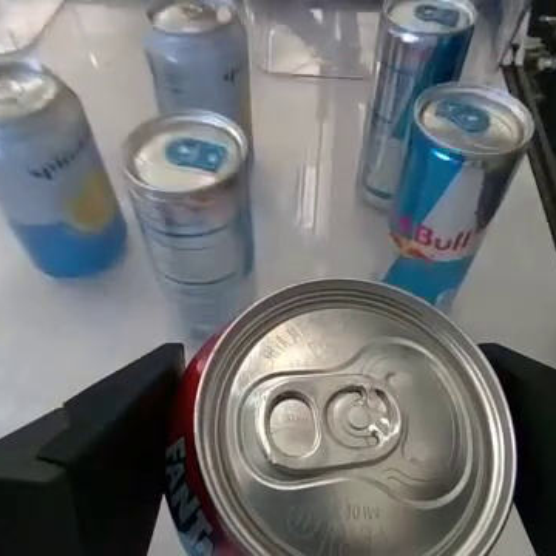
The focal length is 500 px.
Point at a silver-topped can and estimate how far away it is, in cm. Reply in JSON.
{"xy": [187, 149], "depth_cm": 20.9}
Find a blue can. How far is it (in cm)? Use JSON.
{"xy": [471, 130], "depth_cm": 21.8}
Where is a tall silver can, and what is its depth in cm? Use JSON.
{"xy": [198, 37], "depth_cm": 28.7}
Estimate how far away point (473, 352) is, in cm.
9.4
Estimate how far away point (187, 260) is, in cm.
22.6
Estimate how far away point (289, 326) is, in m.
0.094
